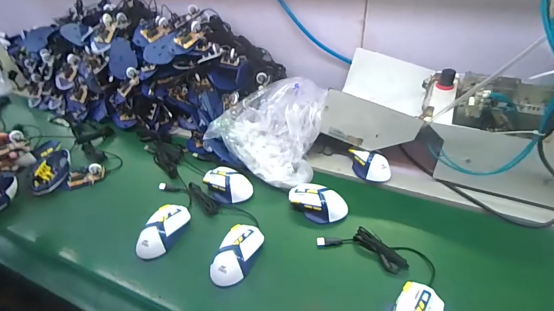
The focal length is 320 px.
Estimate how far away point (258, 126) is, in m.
0.723
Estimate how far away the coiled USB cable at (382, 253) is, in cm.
59.1
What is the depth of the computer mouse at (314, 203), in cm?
66.3
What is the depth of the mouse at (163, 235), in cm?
65.1
